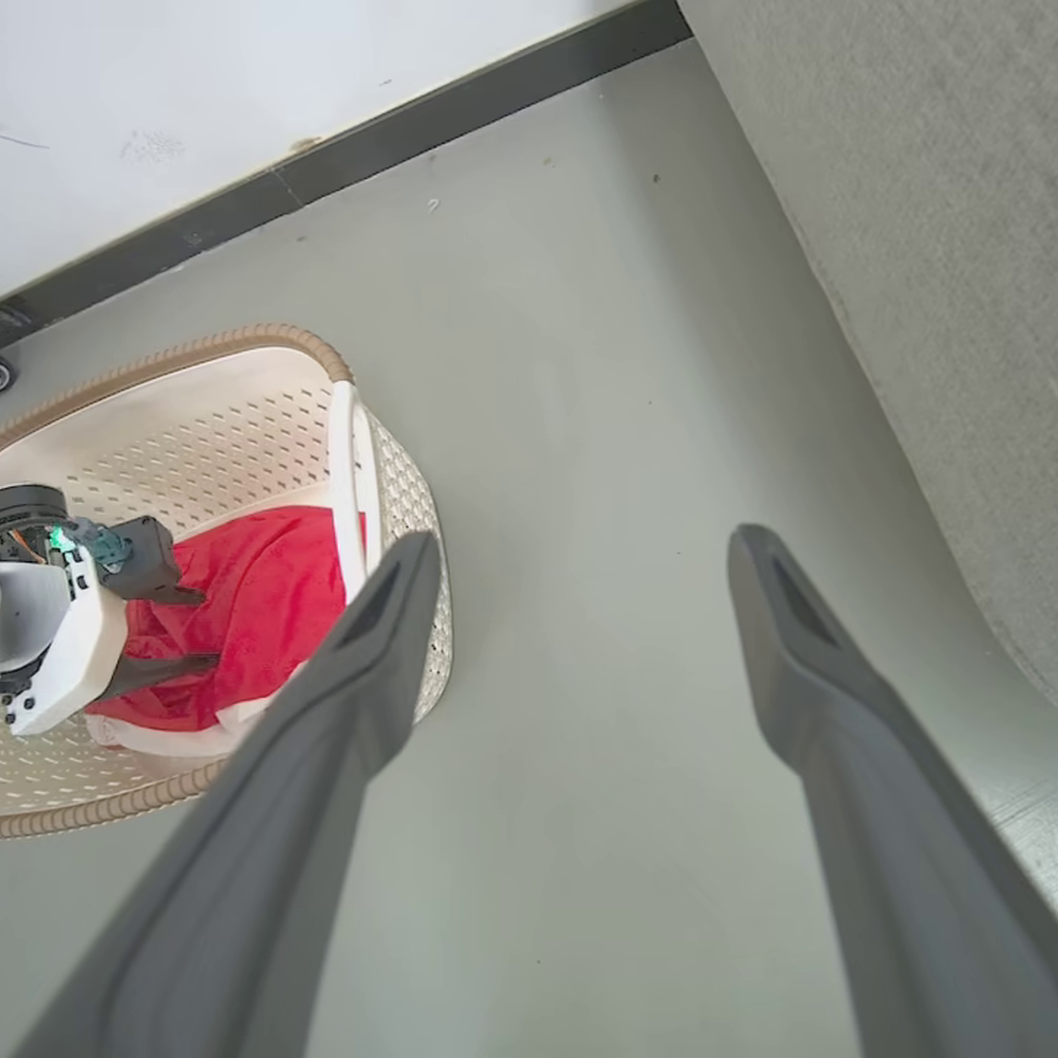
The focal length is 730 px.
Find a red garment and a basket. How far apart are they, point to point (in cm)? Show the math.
Red garment: at (259, 563), depth ≈ 48.6 cm
Basket: at (227, 428), depth ≈ 44.3 cm
Difference across the image ≈ 8.4 cm
Depth difference = 48.6 − 44.3 = 4.3 cm
Straight-line distance = √(difference across the image² + depth difference²) = √(8.4² + 4.3²) = 9.4 cm
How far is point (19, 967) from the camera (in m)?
0.478
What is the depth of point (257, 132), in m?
0.569
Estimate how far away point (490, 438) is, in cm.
50.6
